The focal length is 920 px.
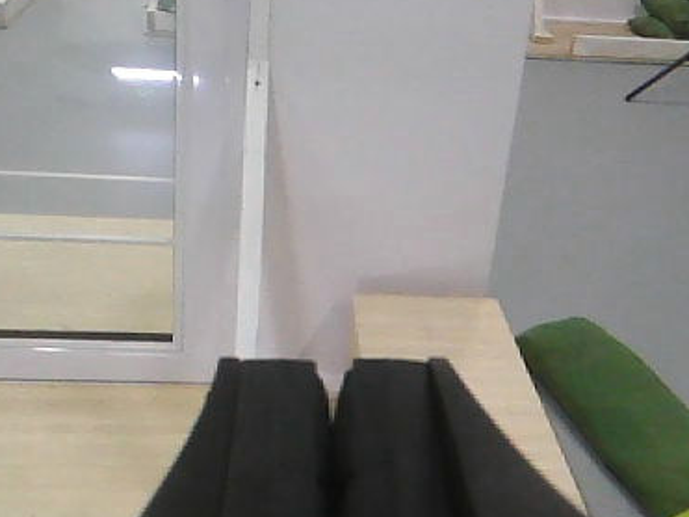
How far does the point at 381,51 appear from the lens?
133.9cm

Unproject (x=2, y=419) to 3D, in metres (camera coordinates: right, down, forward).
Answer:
(-0.537, 0.251, 1.473)

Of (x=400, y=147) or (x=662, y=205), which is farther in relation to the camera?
(x=662, y=205)

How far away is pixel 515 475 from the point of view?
9.4 cm

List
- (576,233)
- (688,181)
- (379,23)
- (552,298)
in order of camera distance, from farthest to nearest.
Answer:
(688,181) → (576,233) → (552,298) → (379,23)

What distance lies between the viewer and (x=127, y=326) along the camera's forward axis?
1553 millimetres

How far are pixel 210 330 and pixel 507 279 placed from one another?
77.6 cm

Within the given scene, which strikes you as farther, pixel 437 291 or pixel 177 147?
pixel 437 291

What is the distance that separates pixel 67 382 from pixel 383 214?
0.603 metres

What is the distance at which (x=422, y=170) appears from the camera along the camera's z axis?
4.700 ft

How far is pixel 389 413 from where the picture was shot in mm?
105

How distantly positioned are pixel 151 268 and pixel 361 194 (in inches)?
14.39

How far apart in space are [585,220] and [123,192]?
4.338 ft

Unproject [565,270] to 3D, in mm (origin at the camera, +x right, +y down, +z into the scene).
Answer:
(498, 26, 2096)

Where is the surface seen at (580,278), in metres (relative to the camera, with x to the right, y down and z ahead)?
(0.526, 0.042, 2.075)

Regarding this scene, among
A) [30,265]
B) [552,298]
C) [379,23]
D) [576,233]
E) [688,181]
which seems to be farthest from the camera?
[688,181]

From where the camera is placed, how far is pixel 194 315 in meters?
1.525

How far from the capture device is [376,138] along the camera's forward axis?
4.604 feet

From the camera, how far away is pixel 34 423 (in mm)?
1471

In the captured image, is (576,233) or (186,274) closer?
(186,274)

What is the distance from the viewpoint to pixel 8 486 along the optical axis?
4.431 feet

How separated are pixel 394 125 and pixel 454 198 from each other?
15.9 centimetres

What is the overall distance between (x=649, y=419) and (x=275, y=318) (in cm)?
63.1
